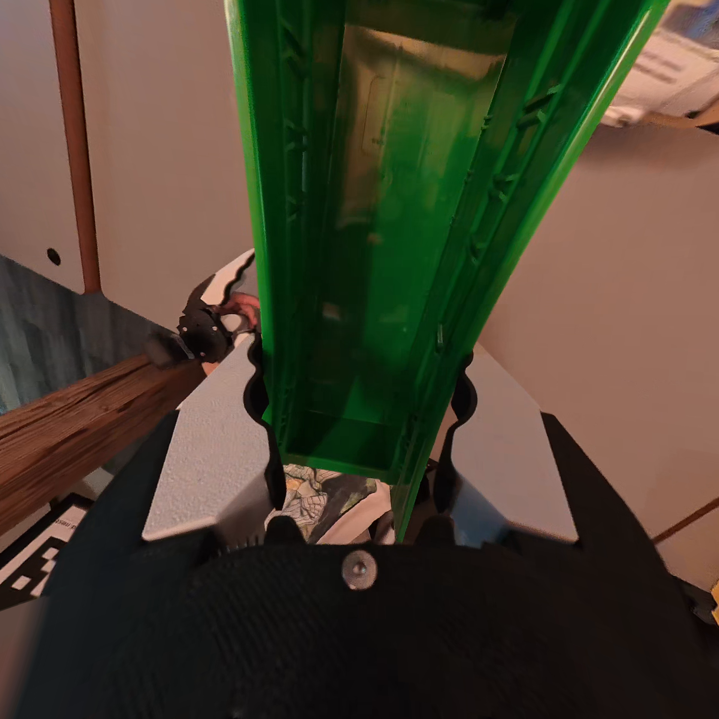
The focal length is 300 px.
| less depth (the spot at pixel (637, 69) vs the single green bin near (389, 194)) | The single green bin near (389, 194). |
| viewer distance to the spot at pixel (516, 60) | 12 cm. |
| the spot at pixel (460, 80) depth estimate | 14 cm. |
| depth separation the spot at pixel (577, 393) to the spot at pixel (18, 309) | 153 cm. |
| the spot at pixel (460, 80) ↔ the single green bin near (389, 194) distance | 6 cm. |
